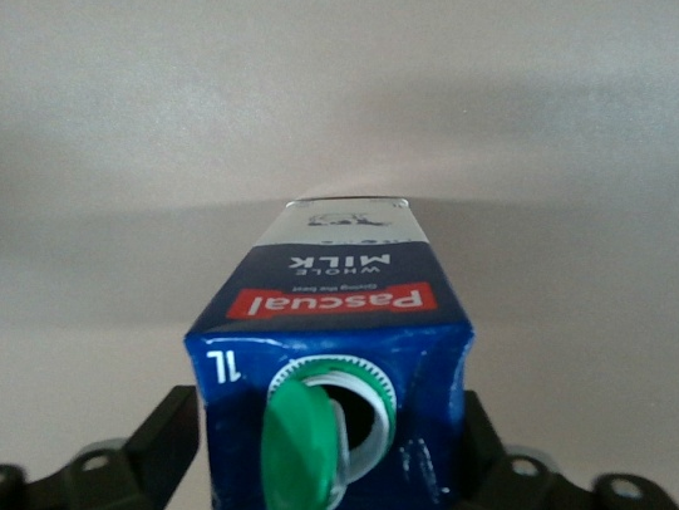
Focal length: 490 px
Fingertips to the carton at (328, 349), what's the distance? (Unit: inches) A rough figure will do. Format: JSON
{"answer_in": 2}
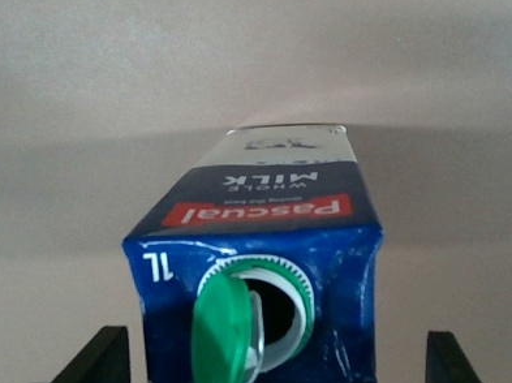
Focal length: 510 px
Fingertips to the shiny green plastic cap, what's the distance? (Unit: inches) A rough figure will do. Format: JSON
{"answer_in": 2}
